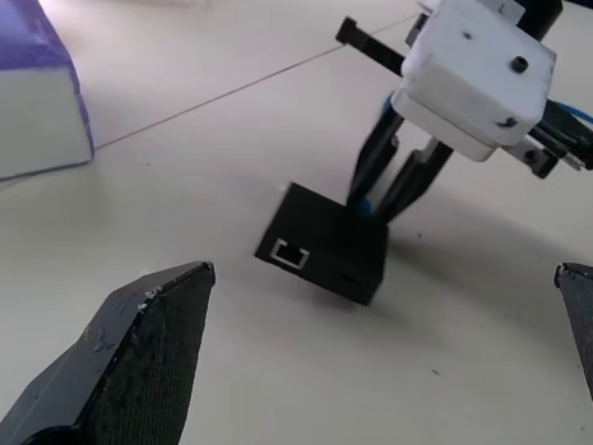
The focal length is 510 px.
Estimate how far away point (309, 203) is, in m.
0.219
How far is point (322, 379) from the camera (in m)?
0.183
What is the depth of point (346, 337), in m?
0.199
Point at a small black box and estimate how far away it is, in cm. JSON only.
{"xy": [322, 242], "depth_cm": 20.2}
